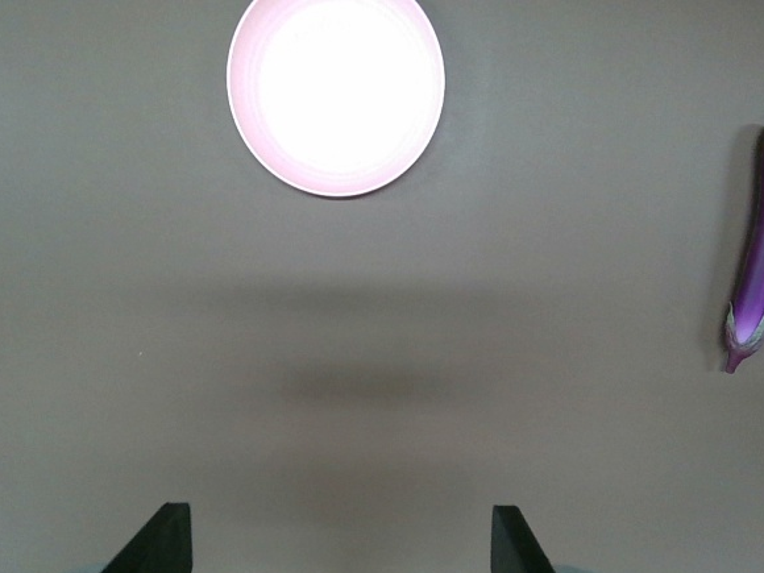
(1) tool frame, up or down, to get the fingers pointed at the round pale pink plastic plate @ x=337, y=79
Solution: Up.
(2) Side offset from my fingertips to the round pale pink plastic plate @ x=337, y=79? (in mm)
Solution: Left: 26 mm.
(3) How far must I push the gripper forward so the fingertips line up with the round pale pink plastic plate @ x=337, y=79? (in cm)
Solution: 33.7 cm.
